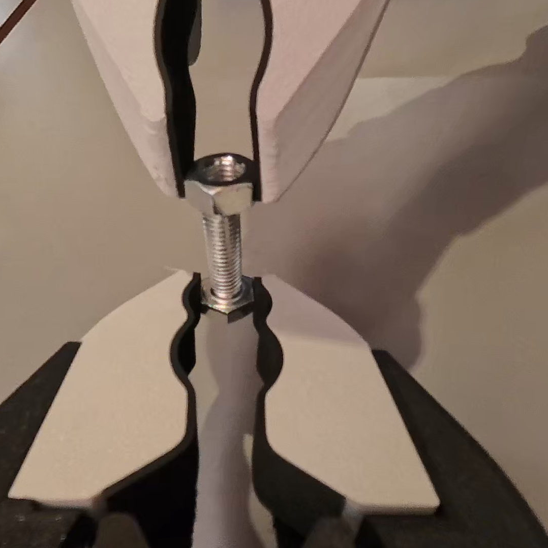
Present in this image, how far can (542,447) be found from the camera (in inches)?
6.34

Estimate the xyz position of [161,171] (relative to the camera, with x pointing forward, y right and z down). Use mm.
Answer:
(97, -28, -24)

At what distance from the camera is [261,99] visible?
0.279 feet

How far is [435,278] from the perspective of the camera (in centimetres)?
20.4

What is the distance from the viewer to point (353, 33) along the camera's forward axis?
0.08 metres

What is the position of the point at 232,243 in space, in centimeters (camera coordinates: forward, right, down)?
(10.9, -1.3, -0.7)

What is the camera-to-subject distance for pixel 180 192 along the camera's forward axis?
0.10 meters

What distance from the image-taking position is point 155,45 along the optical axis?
85 millimetres

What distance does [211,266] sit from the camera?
0.12m

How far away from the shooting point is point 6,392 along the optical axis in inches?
7.74

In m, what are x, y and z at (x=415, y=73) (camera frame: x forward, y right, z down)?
(0.283, 0.085, -0.124)

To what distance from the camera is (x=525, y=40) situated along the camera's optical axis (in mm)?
284

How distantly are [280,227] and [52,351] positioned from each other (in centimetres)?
14.2
